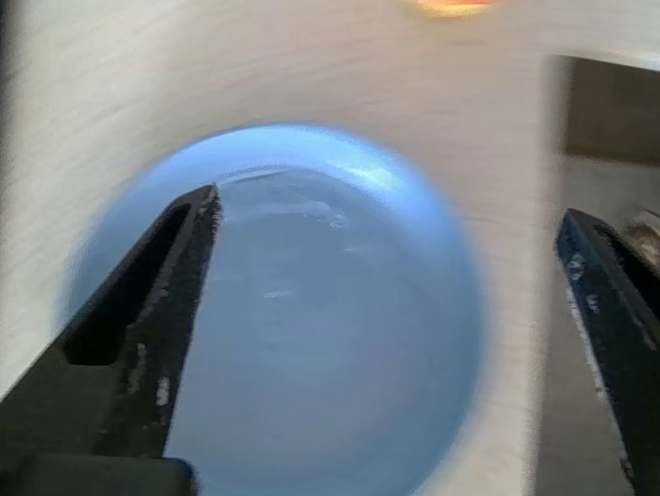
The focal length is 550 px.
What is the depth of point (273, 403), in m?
0.278
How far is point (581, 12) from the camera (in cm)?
34.2
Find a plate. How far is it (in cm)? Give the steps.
Pixel: (320, 329)
Opposite edges: (182, 149), (415, 490)
Apparent size = √((415 − 182)² + (490 − 149)²) = 413 px
True size ≈ 20.2 cm
Distance = focal length × true size ÷ apparent size = 550 × 20.2 ÷ 413 = 26.9 cm
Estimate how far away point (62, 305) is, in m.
0.258
